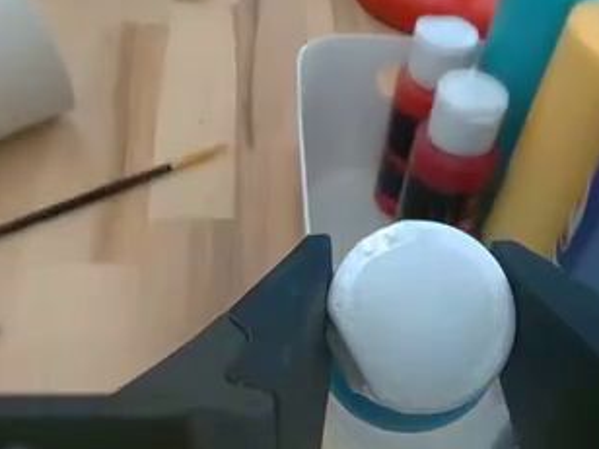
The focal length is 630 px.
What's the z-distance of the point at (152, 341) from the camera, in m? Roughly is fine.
0.27 meters.

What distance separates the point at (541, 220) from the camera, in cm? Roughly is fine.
23 centimeters.

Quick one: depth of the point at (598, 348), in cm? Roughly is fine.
7 centimeters.

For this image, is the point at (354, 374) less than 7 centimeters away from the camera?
Nope.

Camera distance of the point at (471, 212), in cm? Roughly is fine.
25 centimeters.

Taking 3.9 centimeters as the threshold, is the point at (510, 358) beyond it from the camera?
Yep.

